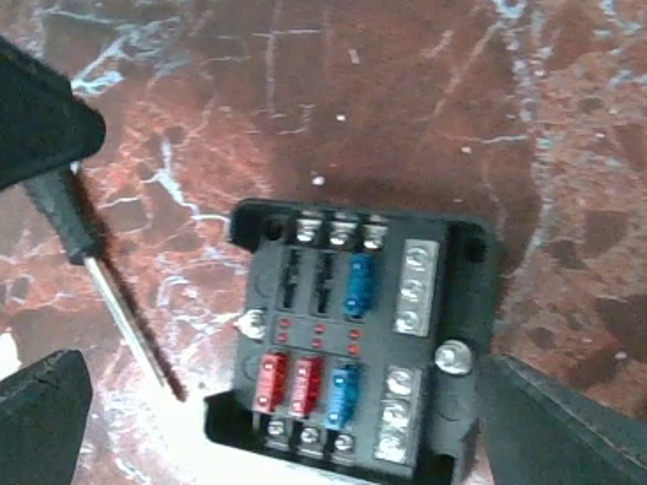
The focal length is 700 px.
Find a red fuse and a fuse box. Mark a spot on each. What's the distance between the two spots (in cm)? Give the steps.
Red fuse: pixel (274, 363), depth: about 22.7 cm
Fuse box: pixel (365, 324), depth: about 22.3 cm
Difference in the image plane: about 3.2 cm
Depth difference = 22.7 - 22.3 = 0.4 cm
Total distance = sqrt(difference in the image plane^2 + depth difference^2) = sqrt(3.2^2 + 0.4^2) = 3.2 cm
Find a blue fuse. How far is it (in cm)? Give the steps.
Pixel: (345, 377)
Edges: (339, 428), (346, 365)
Apparent size = sqrt((346 - 339)^2 + (428 - 365)^2) = 63 px
Actual size: about 2.0 cm
Distance from the camera = focal length * actual size / apparent size = 700 * 2.0 / 63 = 22.2 cm
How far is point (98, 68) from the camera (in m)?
0.309
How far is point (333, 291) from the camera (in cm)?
23.0
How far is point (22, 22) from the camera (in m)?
0.330
